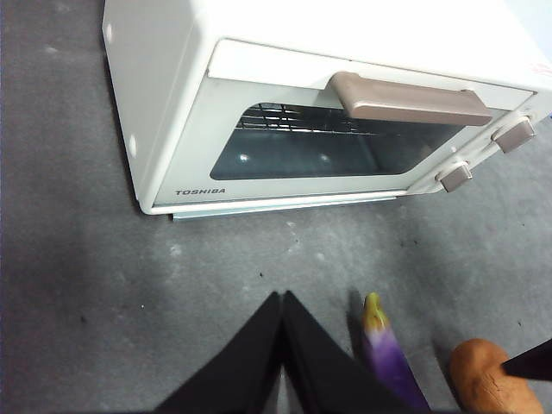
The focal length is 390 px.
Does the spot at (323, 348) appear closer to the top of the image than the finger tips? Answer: No.
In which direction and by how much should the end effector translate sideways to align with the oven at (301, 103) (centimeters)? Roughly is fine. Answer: 1 cm to the right, approximately.
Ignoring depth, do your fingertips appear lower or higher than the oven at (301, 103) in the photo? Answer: The fingertips are lower in the photo.
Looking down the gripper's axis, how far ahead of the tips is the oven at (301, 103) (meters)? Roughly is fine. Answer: Estimated 0.15 m.
